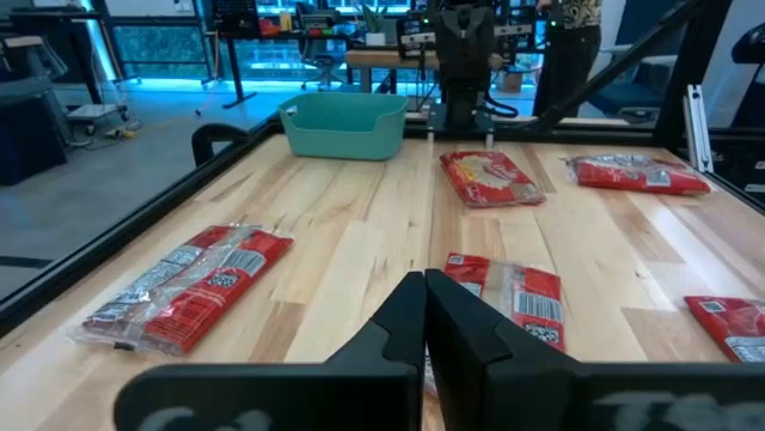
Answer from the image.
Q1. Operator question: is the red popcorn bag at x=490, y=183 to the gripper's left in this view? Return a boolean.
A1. false

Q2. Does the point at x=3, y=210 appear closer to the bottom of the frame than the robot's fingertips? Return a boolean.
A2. False.

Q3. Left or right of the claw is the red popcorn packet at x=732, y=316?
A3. My answer: right.

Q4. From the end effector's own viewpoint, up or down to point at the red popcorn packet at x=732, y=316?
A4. Down in the wrist-cam view.

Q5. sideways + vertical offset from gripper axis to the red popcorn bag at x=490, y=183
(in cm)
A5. Shift 12.5 cm to the right and 7.3 cm down.

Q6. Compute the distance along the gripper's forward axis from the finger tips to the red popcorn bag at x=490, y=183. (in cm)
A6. The red popcorn bag at x=490, y=183: 39.6 cm.

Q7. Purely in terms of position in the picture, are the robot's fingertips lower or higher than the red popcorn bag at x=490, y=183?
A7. The robot's fingertips are lower in the picture.

